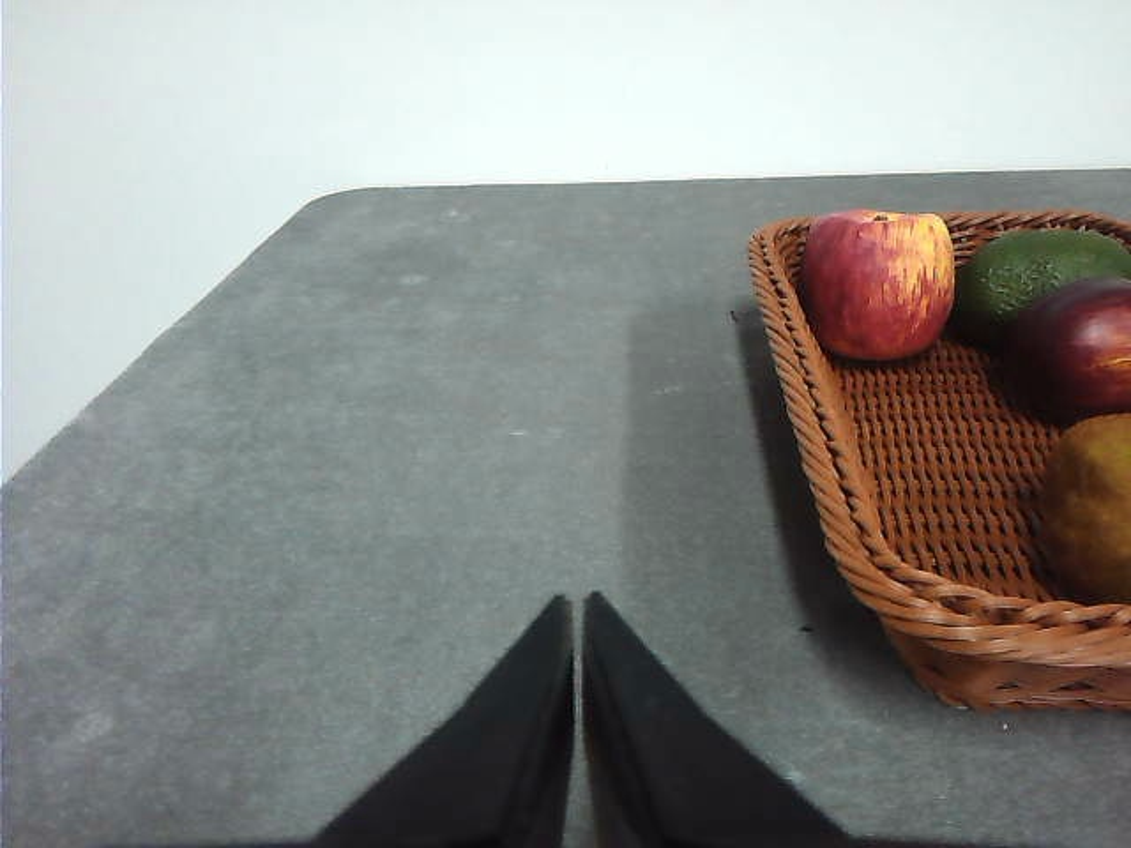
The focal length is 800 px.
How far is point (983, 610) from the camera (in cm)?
19.4
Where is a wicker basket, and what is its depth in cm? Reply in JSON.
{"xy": [831, 458], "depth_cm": 25.6}
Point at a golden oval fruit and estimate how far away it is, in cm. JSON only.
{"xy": [1089, 509], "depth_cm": 24.6}
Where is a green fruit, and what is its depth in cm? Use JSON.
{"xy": [1034, 272], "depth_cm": 36.6}
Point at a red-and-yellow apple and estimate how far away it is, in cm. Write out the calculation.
Pixel: (879, 285)
Edge pixels: (878, 211), (878, 361)
Size in the image = 361 - 211 = 150 px
Real size ~ 6.9 cm
Depth = focal length * real size / size in the image = 800 * 6.9 / 150 = 36.8 cm
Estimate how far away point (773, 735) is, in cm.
23.6
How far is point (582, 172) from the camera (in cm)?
70.5
